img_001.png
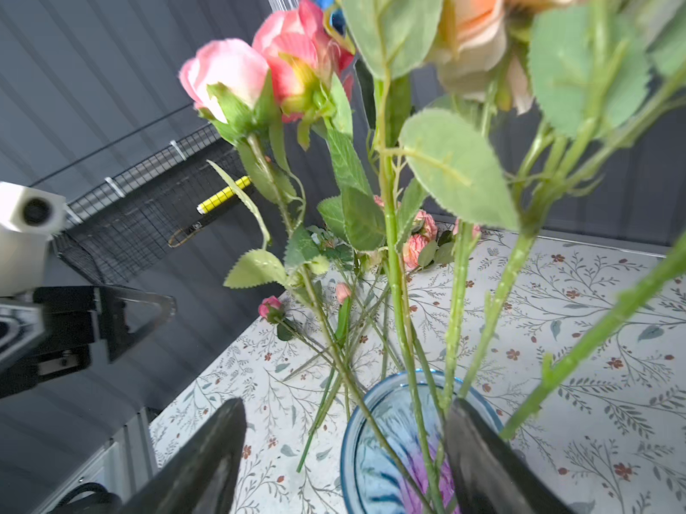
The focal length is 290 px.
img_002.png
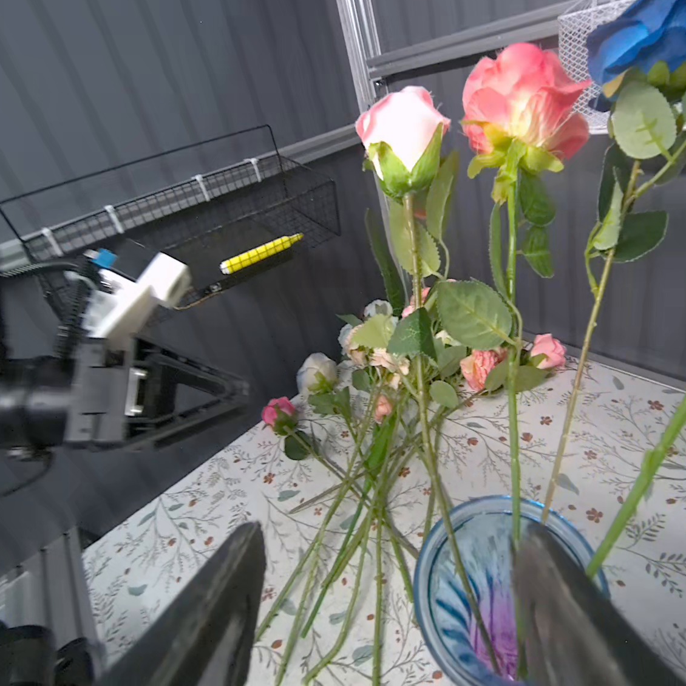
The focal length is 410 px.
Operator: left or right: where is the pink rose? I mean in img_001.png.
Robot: left
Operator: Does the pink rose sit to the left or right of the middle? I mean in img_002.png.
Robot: right
